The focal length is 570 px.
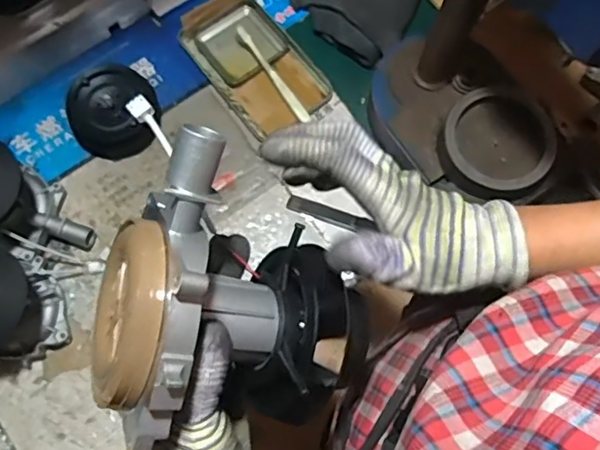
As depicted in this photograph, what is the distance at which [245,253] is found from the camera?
35.1cm

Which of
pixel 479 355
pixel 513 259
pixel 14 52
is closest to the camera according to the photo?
pixel 479 355

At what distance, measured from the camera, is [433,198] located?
1.122 feet

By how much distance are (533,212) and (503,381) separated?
0.481 feet

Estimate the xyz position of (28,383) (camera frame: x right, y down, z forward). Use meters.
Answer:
(-0.307, 0.179, 0.634)

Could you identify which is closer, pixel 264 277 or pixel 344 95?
pixel 264 277

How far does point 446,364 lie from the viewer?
0.853 ft

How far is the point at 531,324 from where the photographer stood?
27.5 centimetres

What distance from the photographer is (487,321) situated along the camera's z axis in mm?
274

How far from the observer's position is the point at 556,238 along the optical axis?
13.44 inches

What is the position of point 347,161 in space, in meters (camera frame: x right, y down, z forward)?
(0.028, -0.036, 0.328)

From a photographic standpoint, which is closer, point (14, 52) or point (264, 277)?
point (264, 277)

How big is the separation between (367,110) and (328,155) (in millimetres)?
440

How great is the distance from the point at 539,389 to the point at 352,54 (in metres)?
0.61

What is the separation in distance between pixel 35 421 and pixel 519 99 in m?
0.66

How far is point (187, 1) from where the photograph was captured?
79.5 cm

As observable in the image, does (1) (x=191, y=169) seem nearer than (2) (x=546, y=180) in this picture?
Yes

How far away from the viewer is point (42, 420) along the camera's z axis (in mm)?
621

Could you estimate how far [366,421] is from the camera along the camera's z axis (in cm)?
37.3

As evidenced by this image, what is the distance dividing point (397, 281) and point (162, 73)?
0.54 m

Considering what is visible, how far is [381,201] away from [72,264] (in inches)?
18.38

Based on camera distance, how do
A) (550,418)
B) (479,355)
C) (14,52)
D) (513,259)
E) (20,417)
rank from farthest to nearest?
(14,52) > (20,417) > (513,259) > (479,355) > (550,418)

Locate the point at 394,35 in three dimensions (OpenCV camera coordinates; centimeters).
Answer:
(12.3, -24.5, 75.2)
